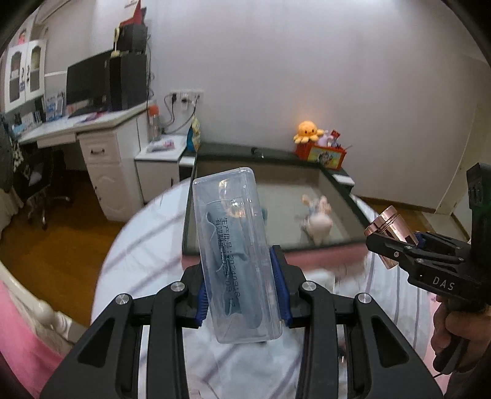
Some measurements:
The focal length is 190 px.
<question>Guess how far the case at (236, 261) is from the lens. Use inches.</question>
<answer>3.6 inches</answer>
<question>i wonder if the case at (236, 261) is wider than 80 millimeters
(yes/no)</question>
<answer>no</answer>
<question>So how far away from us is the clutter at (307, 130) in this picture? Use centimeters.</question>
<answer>115.0 centimeters</answer>
